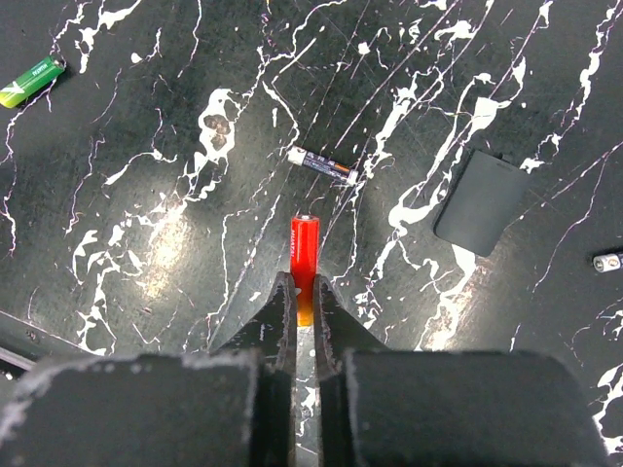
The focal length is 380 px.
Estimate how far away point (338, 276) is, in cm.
24.6
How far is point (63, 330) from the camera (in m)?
0.264
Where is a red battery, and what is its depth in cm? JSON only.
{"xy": [305, 243], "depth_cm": 13.9}
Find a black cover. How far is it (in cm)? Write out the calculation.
Position in the image: (482, 202)
Edges: (461, 245), (504, 161)
Span in the image = √((504 − 461)² + (245 − 161)²) = 94 px
True span ≈ 5.5 cm
Depth = focal length × true span ÷ span in the image = 380 × 5.5 ÷ 94 = 22.2 cm
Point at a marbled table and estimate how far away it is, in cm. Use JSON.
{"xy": [146, 243], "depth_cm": 24.9}
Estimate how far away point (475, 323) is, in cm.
24.7
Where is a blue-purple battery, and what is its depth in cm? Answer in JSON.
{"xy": [323, 164], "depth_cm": 22.5}
